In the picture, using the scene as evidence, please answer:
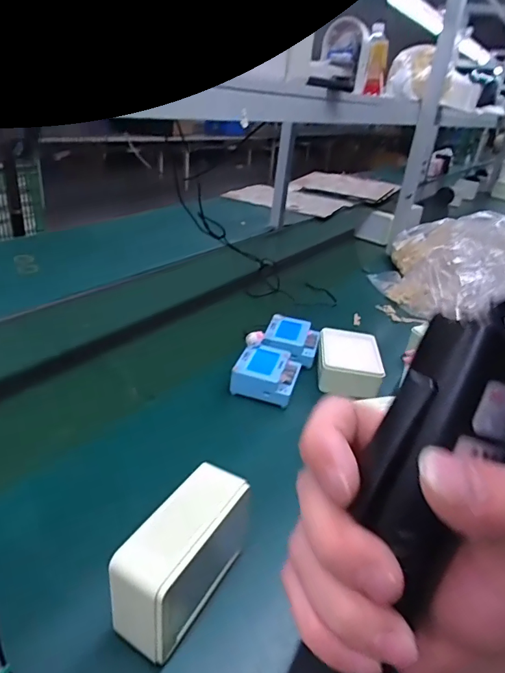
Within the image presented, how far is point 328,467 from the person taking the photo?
15.6 cm

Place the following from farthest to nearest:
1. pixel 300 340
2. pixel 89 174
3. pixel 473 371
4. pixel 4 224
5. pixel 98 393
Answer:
pixel 89 174
pixel 4 224
pixel 300 340
pixel 98 393
pixel 473 371

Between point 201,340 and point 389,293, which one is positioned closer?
point 201,340

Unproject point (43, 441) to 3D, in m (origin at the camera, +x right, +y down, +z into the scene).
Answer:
(-0.318, 0.160, 0.689)

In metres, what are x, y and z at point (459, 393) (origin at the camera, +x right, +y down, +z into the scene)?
(0.067, 0.018, 0.146)

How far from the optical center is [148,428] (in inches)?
29.06

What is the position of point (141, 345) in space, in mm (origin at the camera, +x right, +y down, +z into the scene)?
(-186, 15, 763)

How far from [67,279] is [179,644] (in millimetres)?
966

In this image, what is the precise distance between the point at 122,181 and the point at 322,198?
968 mm

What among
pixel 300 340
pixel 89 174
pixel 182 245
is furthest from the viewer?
pixel 89 174

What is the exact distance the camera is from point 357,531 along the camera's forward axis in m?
0.151

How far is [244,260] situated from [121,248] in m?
0.354

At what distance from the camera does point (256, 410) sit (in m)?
0.728

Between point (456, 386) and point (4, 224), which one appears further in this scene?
point (4, 224)

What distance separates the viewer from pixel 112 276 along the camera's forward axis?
1175mm

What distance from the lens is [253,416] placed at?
0.727 meters

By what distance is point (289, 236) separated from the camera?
1.782m

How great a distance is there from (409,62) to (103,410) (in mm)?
1539

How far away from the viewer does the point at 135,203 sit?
221.7 centimetres

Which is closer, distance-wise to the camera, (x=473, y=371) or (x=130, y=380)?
(x=473, y=371)

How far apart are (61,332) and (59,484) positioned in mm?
265

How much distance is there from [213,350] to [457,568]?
0.614 meters

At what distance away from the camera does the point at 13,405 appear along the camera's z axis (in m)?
0.683
